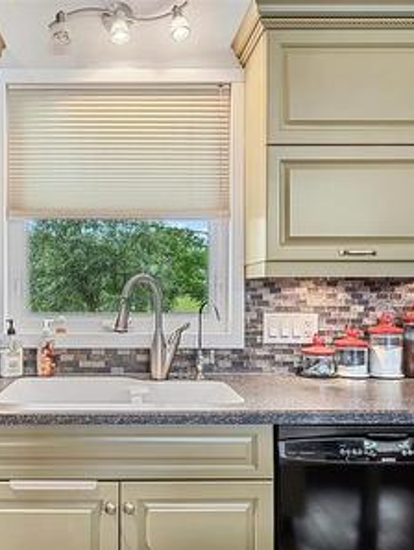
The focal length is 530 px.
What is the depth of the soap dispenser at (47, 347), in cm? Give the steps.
Endpoints: (46, 318), (46, 376)
Real size ≈ 23.6 cm
Apparent size = 376 - 318 = 58 px
Distance from the camera = focal length * real size / apparent size = 530 * 23.6 / 58 = 215.7 cm
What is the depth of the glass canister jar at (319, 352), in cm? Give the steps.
Endpoints: (317, 333), (317, 377)
Real size ≈ 17.8 cm
Apparent size = 377 - 333 = 44 px
Distance from the camera = focal length * real size / apparent size = 530 * 17.8 / 44 = 214.4 cm
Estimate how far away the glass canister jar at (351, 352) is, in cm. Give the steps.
Endpoints: (350, 326), (352, 378)
Real size ≈ 20.3 cm
Apparent size = sqrt((352 - 350)^2 + (378 - 326)^2) = 52 px
Distance from the camera = focal length * real size / apparent size = 530 * 20.3 / 52 = 206.9 cm
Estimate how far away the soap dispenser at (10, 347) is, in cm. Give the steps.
Endpoints: (12, 318), (11, 377)
Real size ≈ 23.8 cm
Apparent size = sqrt((12 - 11)^2 + (377 - 318)^2) = 59 px
Distance from the camera = focal length * real size / apparent size = 530 * 23.8 / 59 = 213.8 cm
